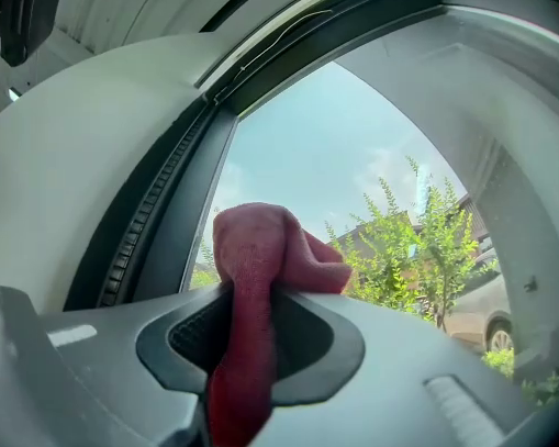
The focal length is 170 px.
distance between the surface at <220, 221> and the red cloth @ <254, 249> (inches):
1.4
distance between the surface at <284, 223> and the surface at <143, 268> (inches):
6.9
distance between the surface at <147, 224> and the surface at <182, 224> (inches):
2.0
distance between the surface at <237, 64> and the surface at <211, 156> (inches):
9.6
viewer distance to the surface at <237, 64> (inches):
10.9
